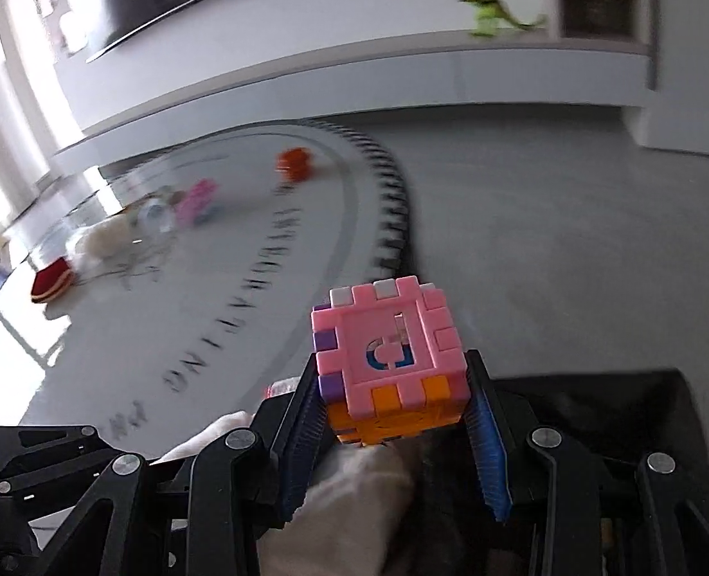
- Looking at this photo, what's the depth of the toy cube near x=389, y=360? Use cm. No need to be exact. Number only.
= 11
- From this vantage point, how far off is the spot at x=376, y=154? Use cm. No need to be exact. Number only.
= 46
- What's the camera depth reading for the spot at x=649, y=362? Use cm. No need to be exact. Number only.
= 57
- Report the point-to-point distance between the spot at x=657, y=270 and the toy cube near x=389, y=360. Use cm. No need to be exact. Number only.
= 90
- What depth would a depth sensor at the camera report for the spot at x=657, y=270? Use cm. No need to be exact. Number only.
= 70
- What's the 3D distance the spot at x=251, y=411 to the spot at x=508, y=44? Use cm. No need to be exact. Number only.
= 123
- How far from the spot at x=376, y=154 is the spot at x=649, y=362? Use cm. No need to be exact. Number only.
= 61
- How far is the spot at x=304, y=230 from the spot at x=313, y=387? Use cm. No need to be exact. Number only.
= 29
